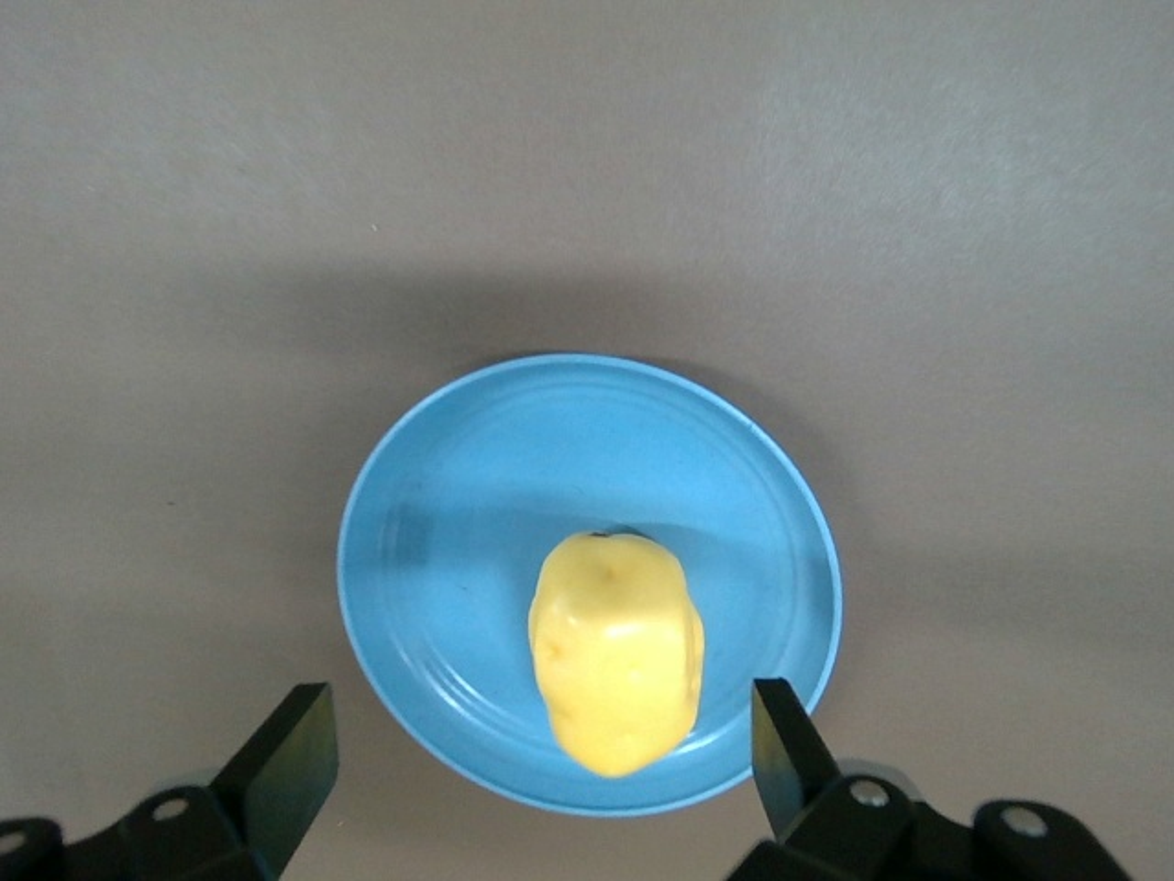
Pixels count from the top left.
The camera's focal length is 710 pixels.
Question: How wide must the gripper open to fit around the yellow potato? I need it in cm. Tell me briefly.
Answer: 6.2 cm wide.

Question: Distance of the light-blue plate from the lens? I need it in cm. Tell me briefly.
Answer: Maybe 28.1 cm.

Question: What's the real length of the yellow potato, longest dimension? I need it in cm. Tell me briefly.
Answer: That's around 8.8 cm.

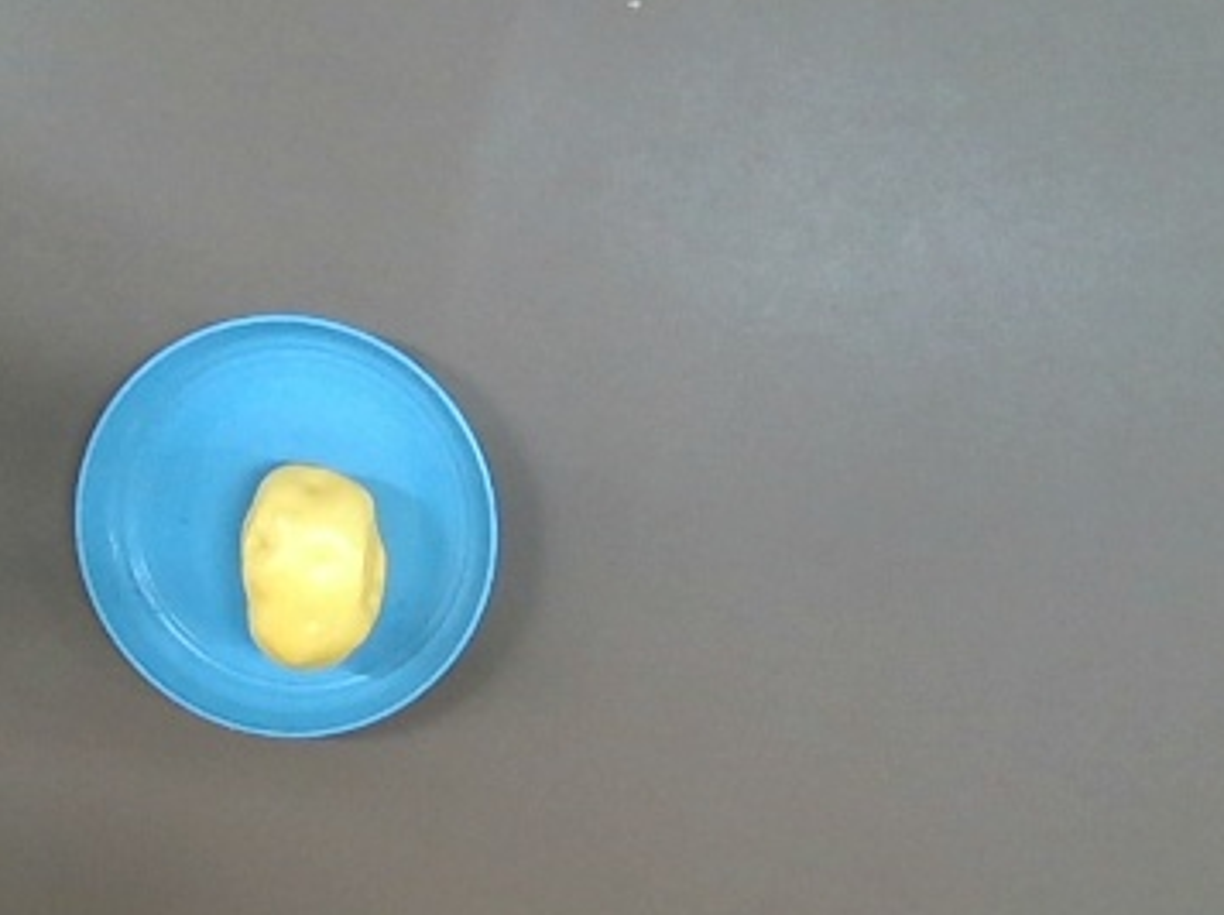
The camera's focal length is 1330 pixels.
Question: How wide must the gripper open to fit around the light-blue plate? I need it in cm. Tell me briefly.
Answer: 19.7 cm wide.

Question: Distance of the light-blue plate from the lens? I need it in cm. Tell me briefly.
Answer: Maybe 62.2 cm.

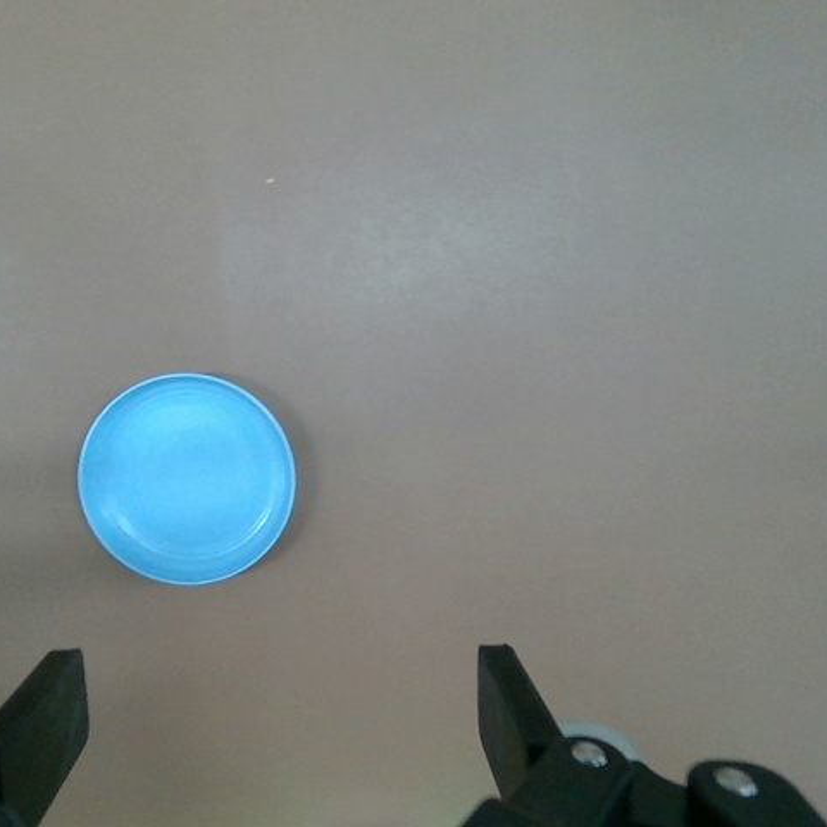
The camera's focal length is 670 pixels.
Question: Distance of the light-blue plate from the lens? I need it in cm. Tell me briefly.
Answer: Maybe 62.7 cm.

